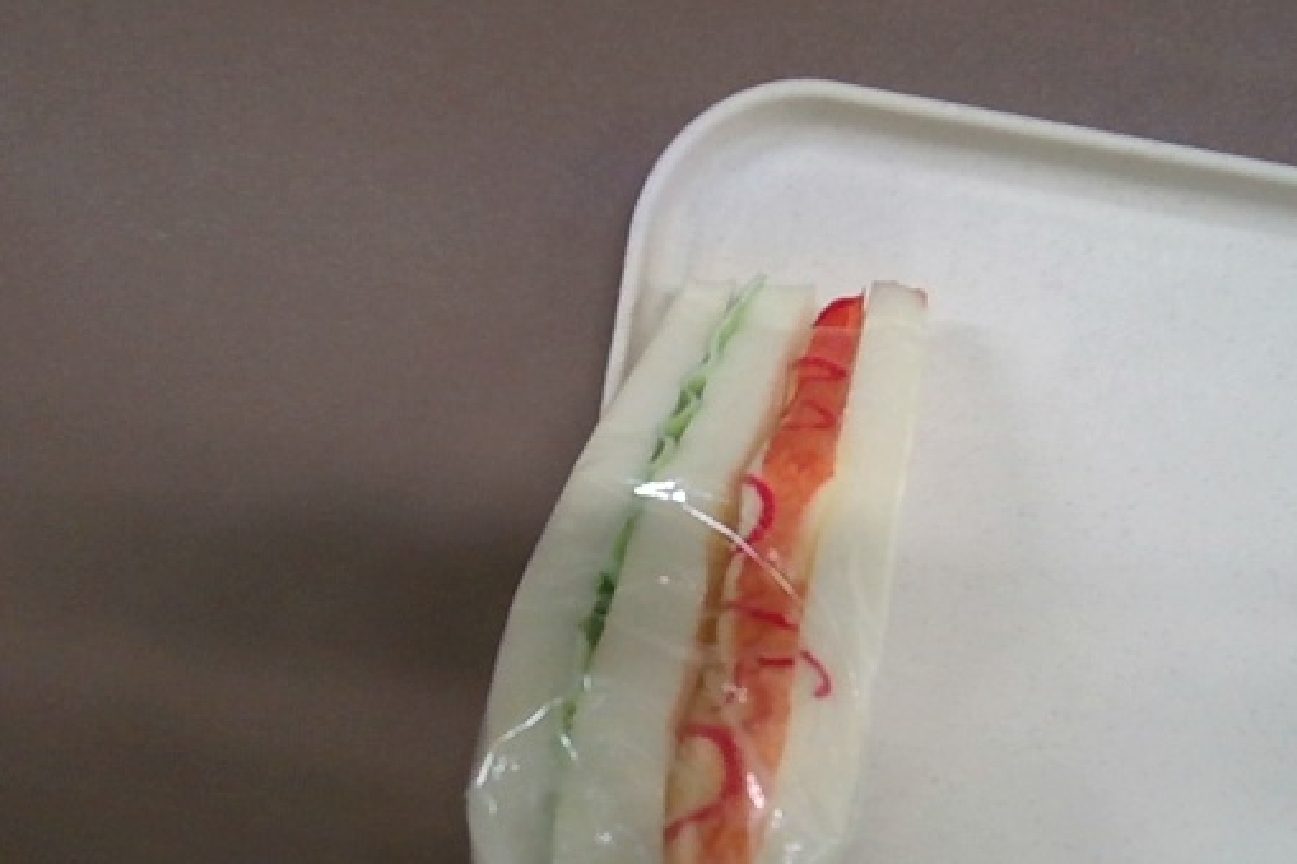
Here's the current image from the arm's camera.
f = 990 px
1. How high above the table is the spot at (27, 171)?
Its height is 0 millimetres.
